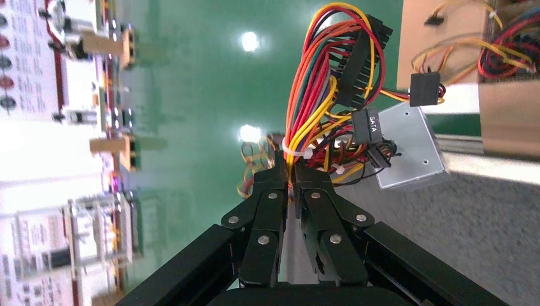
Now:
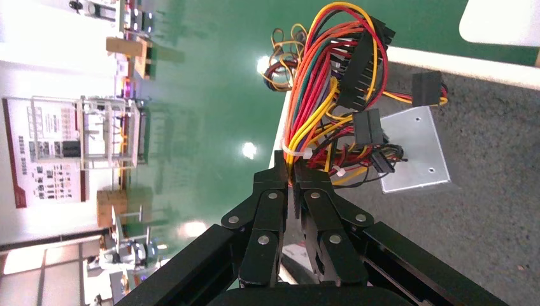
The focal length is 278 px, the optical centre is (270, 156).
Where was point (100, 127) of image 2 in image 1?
[90, 227]
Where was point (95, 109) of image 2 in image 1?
[83, 210]
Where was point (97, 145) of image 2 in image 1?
[88, 248]
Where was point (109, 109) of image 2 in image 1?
[98, 208]
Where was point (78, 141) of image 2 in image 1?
[67, 247]
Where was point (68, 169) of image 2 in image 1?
[58, 281]
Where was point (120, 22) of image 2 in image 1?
[101, 124]
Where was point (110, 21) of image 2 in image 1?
[92, 125]
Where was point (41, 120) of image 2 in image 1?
[26, 233]
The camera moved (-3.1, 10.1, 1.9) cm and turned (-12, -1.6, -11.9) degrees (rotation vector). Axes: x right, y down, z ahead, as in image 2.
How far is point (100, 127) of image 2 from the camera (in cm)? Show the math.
In image 1: (90, 227)
Lens distortion: small
With the camera's turn undone = (90, 227) rotated by (12, 1.6, 11.9) degrees = (99, 131)
Parallax in y = 131 - 127 = 4 px, too small to triangulate
Depth ≈ 613.0 cm
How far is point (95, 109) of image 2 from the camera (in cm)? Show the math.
In image 1: (83, 210)
Lens distortion: small
With the camera's turn undone = (83, 210) rotated by (12, 1.6, 11.9) degrees = (94, 113)
Parallax in y = 113 - 109 = 4 px, too small to triangulate
Depth ≈ 603.0 cm
